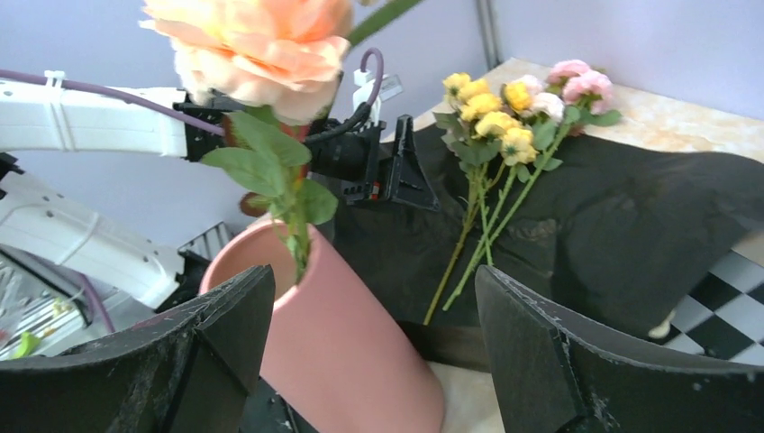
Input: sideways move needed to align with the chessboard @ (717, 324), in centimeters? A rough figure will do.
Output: 31 centimeters right
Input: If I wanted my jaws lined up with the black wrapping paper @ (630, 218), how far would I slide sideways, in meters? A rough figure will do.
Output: 0.29 meters right
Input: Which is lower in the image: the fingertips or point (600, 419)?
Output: point (600, 419)
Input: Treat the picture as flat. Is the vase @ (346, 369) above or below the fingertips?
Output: below
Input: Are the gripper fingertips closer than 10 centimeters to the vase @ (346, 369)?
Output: nope
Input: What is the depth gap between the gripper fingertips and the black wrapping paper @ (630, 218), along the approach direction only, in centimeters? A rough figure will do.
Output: approximately 21 centimeters
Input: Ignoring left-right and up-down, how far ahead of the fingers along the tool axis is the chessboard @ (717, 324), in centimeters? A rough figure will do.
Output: approximately 7 centimeters
